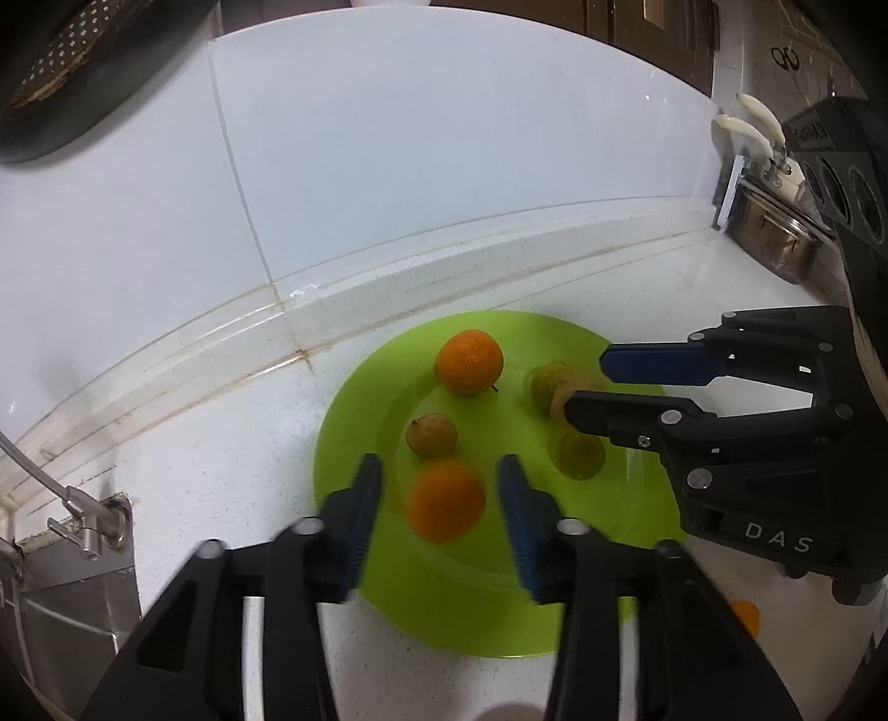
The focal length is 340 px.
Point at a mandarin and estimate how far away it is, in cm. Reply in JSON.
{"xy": [469, 361], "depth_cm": 19.5}
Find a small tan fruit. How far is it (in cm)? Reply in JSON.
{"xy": [432, 435], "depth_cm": 17.6}
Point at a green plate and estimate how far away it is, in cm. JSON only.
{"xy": [499, 610], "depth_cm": 12.5}
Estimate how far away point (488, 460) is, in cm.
18.6
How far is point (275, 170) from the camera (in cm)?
16.5
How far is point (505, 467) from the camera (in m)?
0.10
